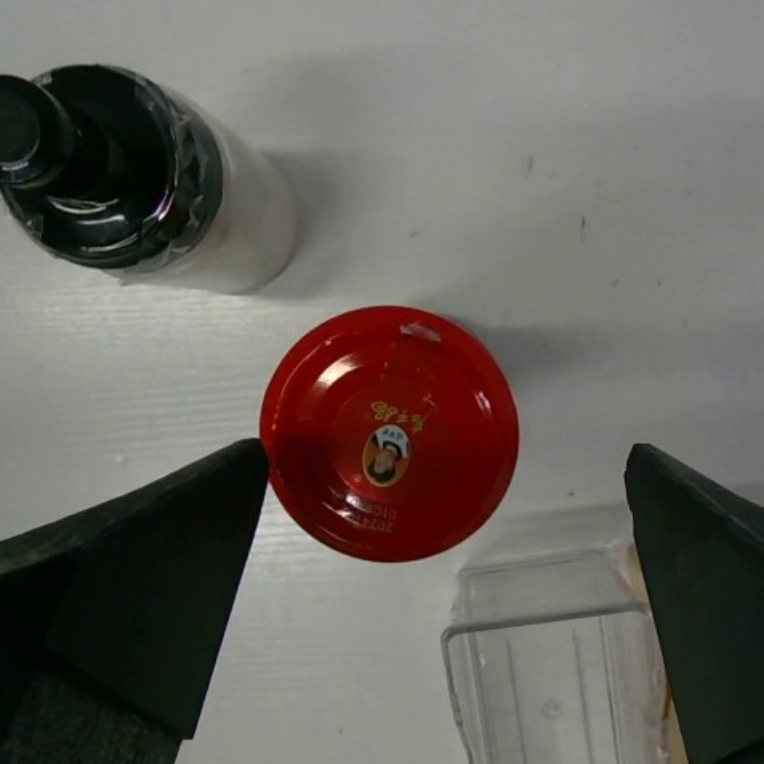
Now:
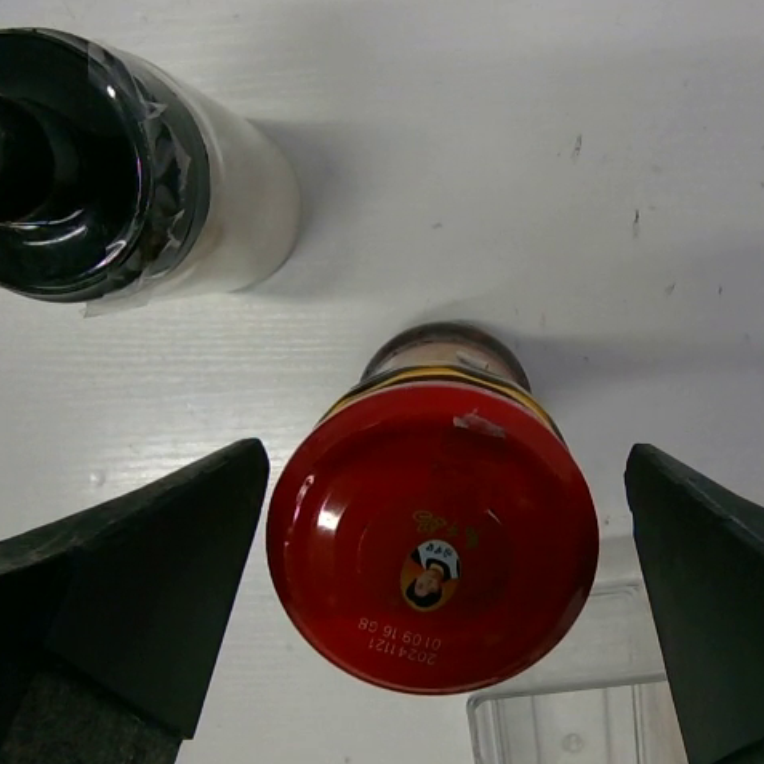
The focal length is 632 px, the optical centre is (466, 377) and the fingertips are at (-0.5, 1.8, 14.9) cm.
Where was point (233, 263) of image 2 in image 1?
[239, 259]
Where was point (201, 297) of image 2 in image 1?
[212, 300]
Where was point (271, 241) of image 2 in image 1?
[272, 246]
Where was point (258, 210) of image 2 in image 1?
[261, 215]
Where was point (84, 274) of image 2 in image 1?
[122, 244]
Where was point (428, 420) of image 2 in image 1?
[385, 331]
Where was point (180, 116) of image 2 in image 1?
[201, 128]
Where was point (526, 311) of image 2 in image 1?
[491, 306]
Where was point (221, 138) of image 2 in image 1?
[234, 157]
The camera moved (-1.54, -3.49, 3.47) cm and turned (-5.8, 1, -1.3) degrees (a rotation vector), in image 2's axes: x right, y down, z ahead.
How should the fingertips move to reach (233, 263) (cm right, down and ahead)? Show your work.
In image 1: (239, 259)
Lens distortion: small
With the camera's turn undone = (239, 259) rotated by (5.8, -1, 1.3) degrees = (224, 185)
Disparity in y = 185 - 263 = -78 px
Pixels from centre = 185 - 377 = -192 px
Depth = (focal length * move down - pixels from centre * move ahead) / disparity = (632 * (-3.49) - (-192) * 3.47) / (-78) = (-2205.68 - (-666.24)) / (-78) = -1539.44 / (-78) = 19.7 cm
Right of the camera = (x - centre x) * depth / focal length = (233 - 466) * 19.7 / 632 = -7.3 cm
Down from the camera = (y - centre y) * depth / focal length = (263 - 377) * 19.7 / 632 = -3.6 cm
Offset = (right, down, depth) - fingertips = (-7.3, -3.6, 19.7) - (-0.5, 1.8, 14.9) = (-6.8, -5.4, 4.8) cm
Would the fingertips close on that exact spot? no
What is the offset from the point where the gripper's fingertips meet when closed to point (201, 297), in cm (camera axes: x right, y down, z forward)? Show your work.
In image 1: (212, 300)
Lens distortion: small
With the camera's turn undone = (212, 300) rotated by (5.8, -1, 1.3) degrees = (197, 227)
Disparity in y = 227 - 297 = -70 px
Pixels from centre = 227 - 377 = -150 px
Depth = (focal length * move down - pixels from centre * move ahead) / disparity = (632 * (-3.49) - (-150) * 3.47) / (-70) = (-2205.68 - (-520.5)) / (-70) = -1685.18 / (-70) = 24.1 cm
Right of the camera = (x - centre x) * depth / focal length = (201 - 466) * 24.1 / 632 = -10.1 cm
Down from the camera = (y - centre y) * depth / focal length = (297 - 377) * 24.1 / 632 = -3.1 cm
Offset = (right, down, depth) - fingertips = (-10.1, -3.1, 24.1) - (-0.5, 1.8, 14.9) = (-9.6, -4.9, 9.2) cm
Would the fingertips close on that exact spot? no
